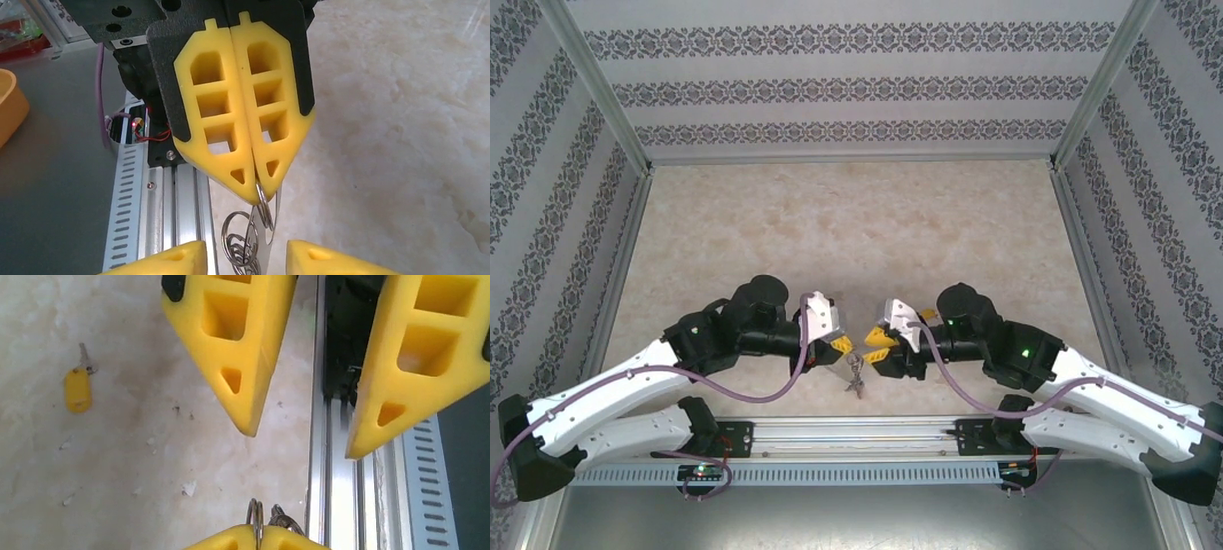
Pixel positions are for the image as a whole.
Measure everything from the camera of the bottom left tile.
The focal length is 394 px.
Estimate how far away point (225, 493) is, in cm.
33.3
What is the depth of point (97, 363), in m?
0.391
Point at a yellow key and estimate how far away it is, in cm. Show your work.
Pixel: (77, 388)
Opposite edges: (65, 376), (90, 379)
Size in the image = sqrt((90 - 65)**2 + (379 - 376)**2) = 25 px
Real size ~ 2.5 cm
Distance = focal length * real size / size in the image = 394 * 2.5 / 25 = 39.4 cm
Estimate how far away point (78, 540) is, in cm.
30.0
